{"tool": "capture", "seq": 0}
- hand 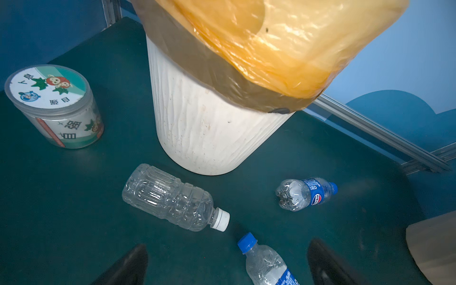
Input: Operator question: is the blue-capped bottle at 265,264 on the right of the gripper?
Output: Yep.
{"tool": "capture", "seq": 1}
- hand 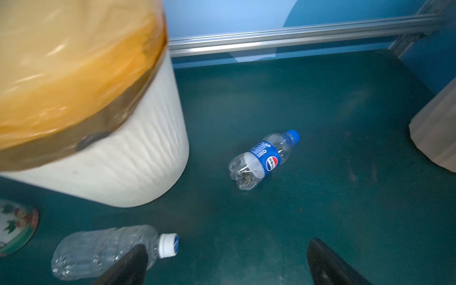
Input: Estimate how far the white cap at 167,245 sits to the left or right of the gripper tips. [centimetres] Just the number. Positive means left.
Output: 8.3
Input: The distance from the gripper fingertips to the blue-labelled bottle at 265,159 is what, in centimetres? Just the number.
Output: 20.0
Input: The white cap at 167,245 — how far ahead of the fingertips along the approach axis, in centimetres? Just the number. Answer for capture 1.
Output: 8.7
